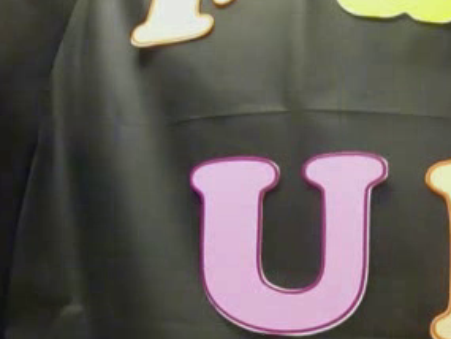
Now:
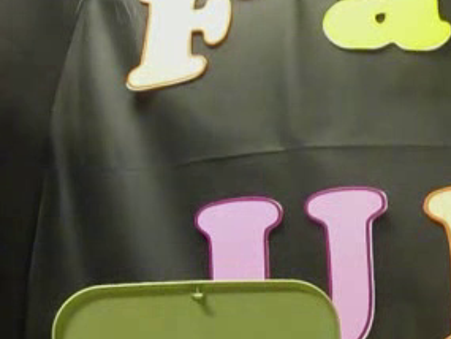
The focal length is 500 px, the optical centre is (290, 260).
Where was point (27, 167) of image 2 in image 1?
[24, 118]
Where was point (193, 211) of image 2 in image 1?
[189, 168]
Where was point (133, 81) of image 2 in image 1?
[138, 37]
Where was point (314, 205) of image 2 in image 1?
[312, 168]
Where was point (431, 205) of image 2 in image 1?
[433, 176]
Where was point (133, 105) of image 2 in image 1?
[136, 60]
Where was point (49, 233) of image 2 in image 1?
[41, 183]
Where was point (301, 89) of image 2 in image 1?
[308, 52]
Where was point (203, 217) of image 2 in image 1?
[198, 175]
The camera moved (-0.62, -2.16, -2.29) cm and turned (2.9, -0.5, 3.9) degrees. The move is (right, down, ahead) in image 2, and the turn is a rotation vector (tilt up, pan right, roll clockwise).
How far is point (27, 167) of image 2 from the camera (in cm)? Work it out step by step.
Same point in image 1: (24, 118)
Lens distortion: too large to triangulate
Depth by eye ≈ 81.7 cm
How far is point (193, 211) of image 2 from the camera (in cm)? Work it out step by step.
Same point in image 1: (189, 168)
Lens distortion: too large to triangulate
Depth by eye ≈ 81.0 cm
